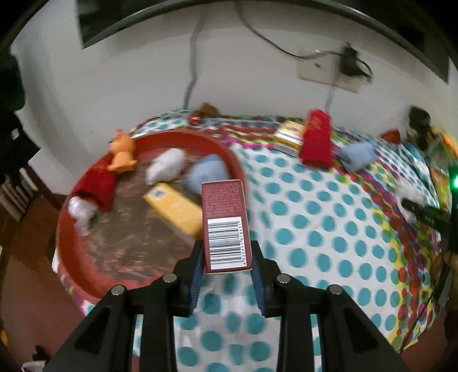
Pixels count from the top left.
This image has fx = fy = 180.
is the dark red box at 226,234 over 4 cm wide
no
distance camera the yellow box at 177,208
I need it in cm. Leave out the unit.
18.4
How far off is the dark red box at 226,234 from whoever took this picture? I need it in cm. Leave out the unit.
10.8
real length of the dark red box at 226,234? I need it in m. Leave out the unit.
0.059
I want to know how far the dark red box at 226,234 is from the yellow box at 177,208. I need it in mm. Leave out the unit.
93
